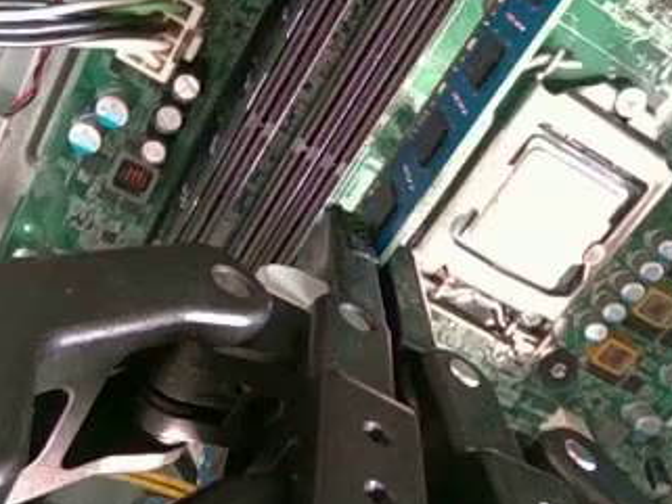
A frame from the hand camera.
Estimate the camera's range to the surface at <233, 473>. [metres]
0.112 m
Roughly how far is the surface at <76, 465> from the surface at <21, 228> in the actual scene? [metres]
0.131 m
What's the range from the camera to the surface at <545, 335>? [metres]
0.235 m
